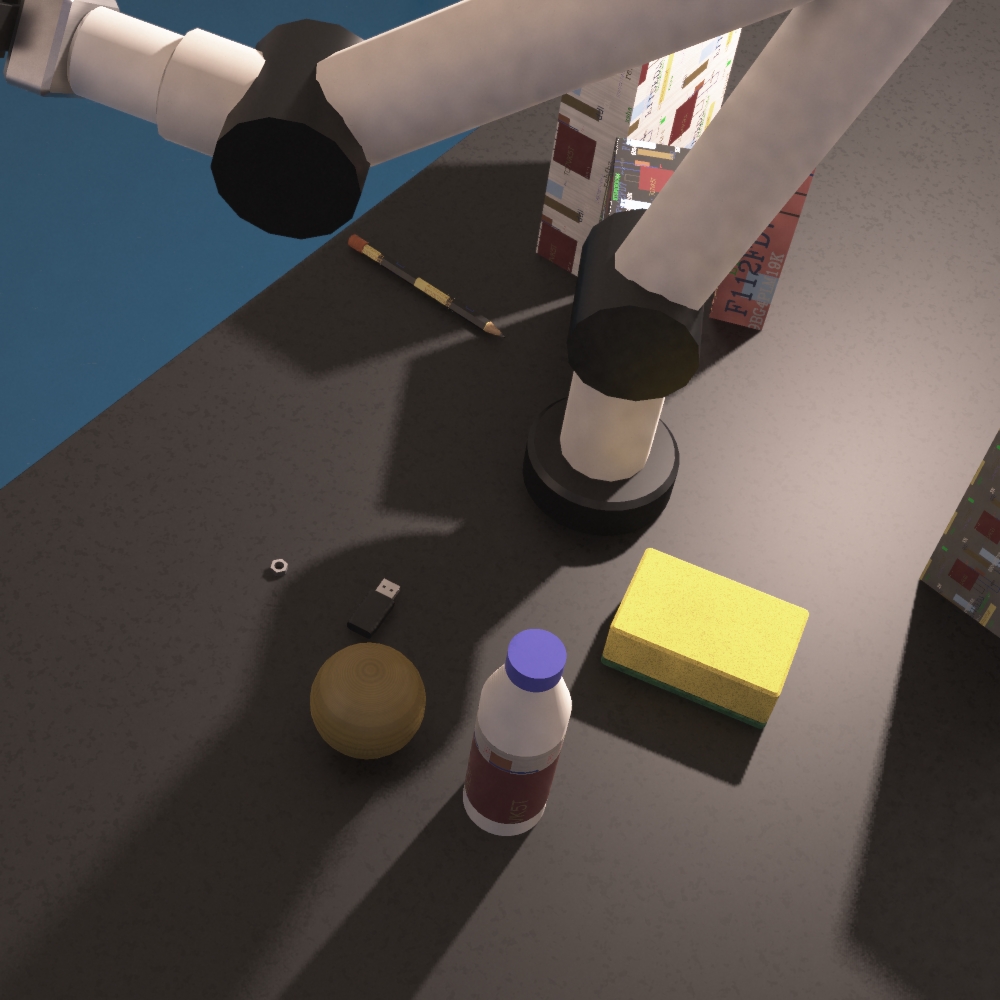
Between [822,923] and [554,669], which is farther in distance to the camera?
[822,923]

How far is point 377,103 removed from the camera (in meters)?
0.789

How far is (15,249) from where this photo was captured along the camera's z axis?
2101 millimetres

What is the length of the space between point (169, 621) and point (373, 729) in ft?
0.552

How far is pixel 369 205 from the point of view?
222.9 cm

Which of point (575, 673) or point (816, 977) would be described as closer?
point (816, 977)

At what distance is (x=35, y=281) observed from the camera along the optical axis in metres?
2.068

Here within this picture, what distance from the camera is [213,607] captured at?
97.9cm

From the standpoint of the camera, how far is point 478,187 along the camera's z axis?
1.252 meters

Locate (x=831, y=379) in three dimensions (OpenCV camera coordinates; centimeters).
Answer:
(24.4, -8.9, 116.1)

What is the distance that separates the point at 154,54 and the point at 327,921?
0.470m

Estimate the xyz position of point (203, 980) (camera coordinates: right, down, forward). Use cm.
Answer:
(-15.7, 25.4, 83.3)

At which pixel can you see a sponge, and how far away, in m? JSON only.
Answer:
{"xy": [705, 637], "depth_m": 0.956}

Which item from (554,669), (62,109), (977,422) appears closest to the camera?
(554,669)

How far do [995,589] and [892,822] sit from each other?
0.569 ft

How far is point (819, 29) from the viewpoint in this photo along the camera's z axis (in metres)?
0.764

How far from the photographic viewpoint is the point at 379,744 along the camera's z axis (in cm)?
88.7

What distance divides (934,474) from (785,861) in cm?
33.4

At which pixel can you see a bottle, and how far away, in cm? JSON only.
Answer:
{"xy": [518, 736], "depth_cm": 81.9}
